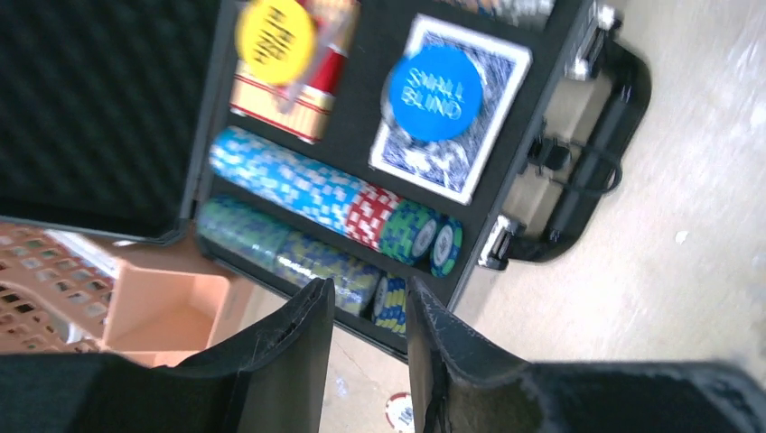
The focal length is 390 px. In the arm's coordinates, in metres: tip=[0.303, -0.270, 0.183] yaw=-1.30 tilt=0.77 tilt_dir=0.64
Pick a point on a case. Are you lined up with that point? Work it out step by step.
Case: pixel (116, 113)
Going straight down, the gripper lands at: (428, 242)
Offset right in the image ≈ -0.222 m
Offset up in the image ≈ 0.085 m
Image right, in the arm's axes = (cos(yaw), sin(yaw)) = (cos(-1.30), sin(-1.30)) = (0.267, -0.964)
Image up, in the arm's axes = (-sin(yaw), cos(yaw)) = (0.964, 0.267)
Move = offset right * image right + offset up * image up = -0.222 * (0.267, -0.964) + 0.085 * (0.964, 0.267) = (0.023, 0.237) m
New position = tip + move = (0.303, -0.270) + (0.023, 0.237) = (0.326, -0.033) m
Length of the move = sqrt(0.023^2 + 0.237^2) = 0.238 m
Lined up (within 0.02 m)? 0.238 >= 0.02, so no
